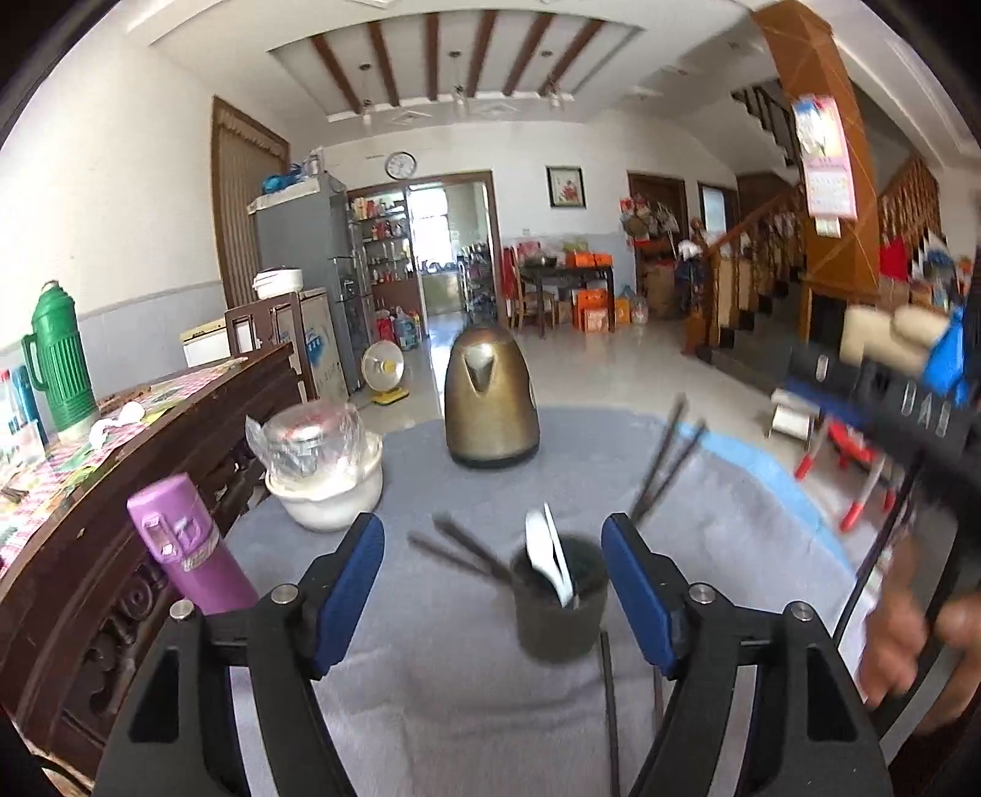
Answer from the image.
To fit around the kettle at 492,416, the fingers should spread 13.8 cm.
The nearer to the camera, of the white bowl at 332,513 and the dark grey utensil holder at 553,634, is the dark grey utensil holder.
